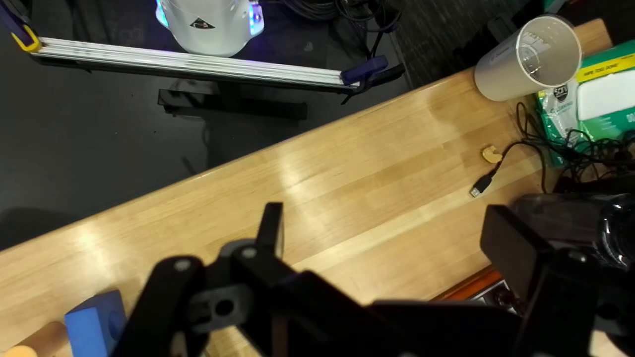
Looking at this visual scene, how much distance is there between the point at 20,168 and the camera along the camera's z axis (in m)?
1.42

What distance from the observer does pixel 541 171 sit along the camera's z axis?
61.7 cm

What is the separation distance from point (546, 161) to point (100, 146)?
152.8 centimetres

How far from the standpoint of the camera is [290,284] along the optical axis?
92 mm

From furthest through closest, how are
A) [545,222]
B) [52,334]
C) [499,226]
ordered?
1. [545,222]
2. [52,334]
3. [499,226]

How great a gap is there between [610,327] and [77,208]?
169.2cm

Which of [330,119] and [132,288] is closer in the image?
[132,288]

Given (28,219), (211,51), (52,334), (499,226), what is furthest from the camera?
(28,219)

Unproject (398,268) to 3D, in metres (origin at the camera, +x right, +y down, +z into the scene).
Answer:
(0.127, 0.143, 0.572)

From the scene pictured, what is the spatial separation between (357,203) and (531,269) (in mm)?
442

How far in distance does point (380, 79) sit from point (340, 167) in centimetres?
29.3

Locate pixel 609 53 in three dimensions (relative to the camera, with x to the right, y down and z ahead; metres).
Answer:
(0.492, -0.210, 0.613)

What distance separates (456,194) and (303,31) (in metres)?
0.40

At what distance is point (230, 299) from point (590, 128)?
0.72 metres

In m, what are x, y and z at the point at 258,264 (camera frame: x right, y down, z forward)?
(-0.018, 0.026, 0.109)

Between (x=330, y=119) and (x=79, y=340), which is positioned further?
(x=330, y=119)

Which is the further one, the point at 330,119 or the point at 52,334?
the point at 330,119

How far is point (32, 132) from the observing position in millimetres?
1431

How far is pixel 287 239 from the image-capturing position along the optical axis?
1.794 feet

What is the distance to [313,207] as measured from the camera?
0.56 metres

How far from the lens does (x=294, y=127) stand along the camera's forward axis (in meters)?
1.60

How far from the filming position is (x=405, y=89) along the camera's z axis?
1.71 metres

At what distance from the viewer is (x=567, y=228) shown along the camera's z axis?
19.30 inches
